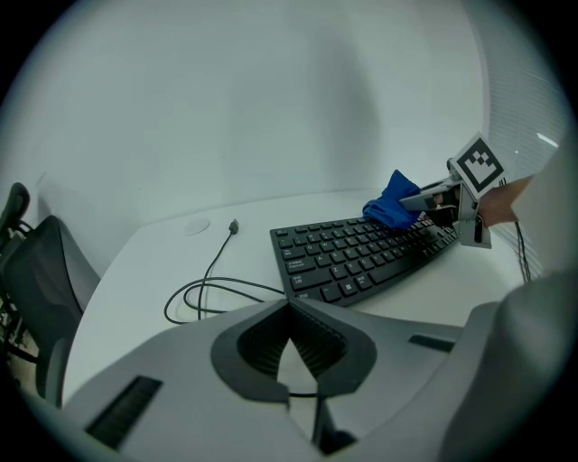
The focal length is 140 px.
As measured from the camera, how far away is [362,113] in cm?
29.9

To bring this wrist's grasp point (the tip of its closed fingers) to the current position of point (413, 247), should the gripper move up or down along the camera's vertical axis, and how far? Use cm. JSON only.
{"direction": "up", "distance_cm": 2.6}

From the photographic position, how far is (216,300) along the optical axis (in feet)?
0.484

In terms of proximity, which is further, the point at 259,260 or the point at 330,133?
the point at 330,133

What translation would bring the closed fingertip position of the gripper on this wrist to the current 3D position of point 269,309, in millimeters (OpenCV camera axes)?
(-23, 1, -23)

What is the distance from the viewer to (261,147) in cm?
29.0

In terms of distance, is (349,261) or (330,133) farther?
(330,133)

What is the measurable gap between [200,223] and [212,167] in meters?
0.134

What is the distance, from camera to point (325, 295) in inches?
5.07

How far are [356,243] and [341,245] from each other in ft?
0.081

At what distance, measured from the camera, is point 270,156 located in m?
0.307

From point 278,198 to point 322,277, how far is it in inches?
10.60

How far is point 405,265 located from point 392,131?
493mm

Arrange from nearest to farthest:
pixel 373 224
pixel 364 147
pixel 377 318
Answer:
pixel 377 318 → pixel 373 224 → pixel 364 147

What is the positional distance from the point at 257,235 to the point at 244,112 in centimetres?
27.2

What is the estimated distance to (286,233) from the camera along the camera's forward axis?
202mm

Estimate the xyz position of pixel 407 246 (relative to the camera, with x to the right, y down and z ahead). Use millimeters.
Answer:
(190, 26, 181)

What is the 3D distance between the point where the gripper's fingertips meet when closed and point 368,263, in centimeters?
10.2

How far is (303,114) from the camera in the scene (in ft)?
0.889

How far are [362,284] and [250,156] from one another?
33.4 centimetres

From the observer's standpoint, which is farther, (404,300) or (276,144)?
(276,144)

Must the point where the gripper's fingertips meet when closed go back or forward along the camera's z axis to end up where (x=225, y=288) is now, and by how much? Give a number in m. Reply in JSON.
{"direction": "forward", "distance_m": 0.049}

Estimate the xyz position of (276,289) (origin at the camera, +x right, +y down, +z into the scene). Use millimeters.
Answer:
(-17, 73, 163)

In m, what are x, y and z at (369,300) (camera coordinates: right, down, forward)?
(0.097, 0.086, 0.142)

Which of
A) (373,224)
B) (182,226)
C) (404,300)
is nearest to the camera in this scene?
(404,300)

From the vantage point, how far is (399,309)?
0.129 m

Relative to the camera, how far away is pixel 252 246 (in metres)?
0.223
